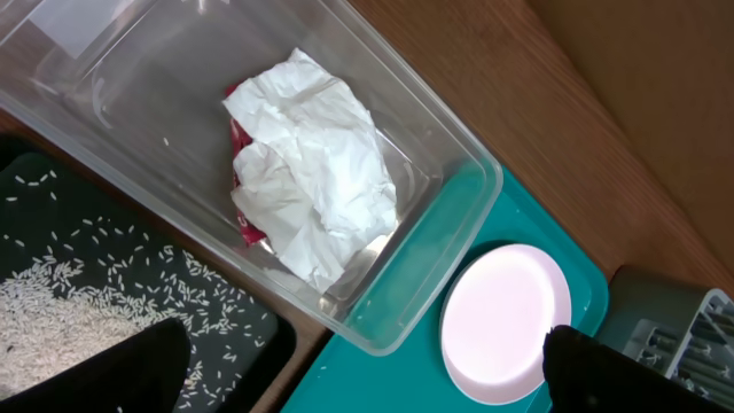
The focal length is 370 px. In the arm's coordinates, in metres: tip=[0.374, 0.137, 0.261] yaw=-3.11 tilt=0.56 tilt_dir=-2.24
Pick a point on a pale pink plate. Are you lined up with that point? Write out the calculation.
Pale pink plate: pixel (505, 321)
Going straight down, the gripper lands at: (266, 239)
Gap right in the picture: about 0.281 m
Gap up in the picture: about -0.116 m
Picture right, in the arm's axes = (cos(yaw), sin(yaw)) = (cos(-3.11), sin(-3.11)) = (-1.000, -0.032)
Picture up, in the arm's axes = (-sin(yaw), cos(yaw)) = (0.032, -1.000)
Move = gap right * picture right + gap up * picture up = 0.281 * (-1.000, -0.032) + (-0.116) * (0.032, -1.000) = (-0.285, 0.107) m
New position = tip + move = (0.374, 0.137) + (-0.285, 0.107) = (0.089, 0.244) m
Length of the move = sqrt((-0.285)^2 + 0.107^2) = 0.304 m
Lined up (within 0.02 m)? 0.304 >= 0.02, so no
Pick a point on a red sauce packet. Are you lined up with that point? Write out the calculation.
Red sauce packet: pixel (244, 224)
Going straight down, the gripper lands at: (266, 239)
Gap right in the picture: about -0.016 m
Gap up in the picture: about 0.011 m
Picture right, in the arm's axes = (cos(yaw), sin(yaw)) = (cos(-3.11), sin(-3.11)) = (-1.000, -0.032)
Picture up, in the arm's axes = (-sin(yaw), cos(yaw)) = (0.032, -1.000)
Move = gap right * picture right + gap up * picture up = -0.016 * (-1.000, -0.032) + 0.011 * (0.032, -1.000) = (0.016, -0.010) m
New position = tip + move = (0.374, 0.137) + (0.016, -0.010) = (0.390, 0.127) m
Length of the move = sqrt(0.016^2 + (-0.010)^2) = 0.019 m
Lined up (within 0.02 m)? 0.019 < 0.02, so yes
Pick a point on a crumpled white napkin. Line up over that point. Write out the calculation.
Crumpled white napkin: pixel (315, 166)
Going straight down, the gripper lands at: (266, 239)
Gap right in the picture: about 0.039 m
Gap up in the picture: about 0.058 m
Picture right, in the arm's axes = (cos(yaw), sin(yaw)) = (cos(-3.11), sin(-3.11)) = (-1.000, -0.032)
Picture up, in the arm's axes = (-sin(yaw), cos(yaw)) = (0.032, -1.000)
Move = gap right * picture right + gap up * picture up = 0.039 * (-1.000, -0.032) + 0.058 * (0.032, -1.000) = (-0.037, -0.059) m
New position = tip + move = (0.374, 0.137) + (-0.037, -0.059) = (0.337, 0.078) m
Length of the move = sqrt((-0.037)^2 + (-0.059)^2) = 0.070 m
Already lined up (within 0.02 m)? 0.070 >= 0.02, so no
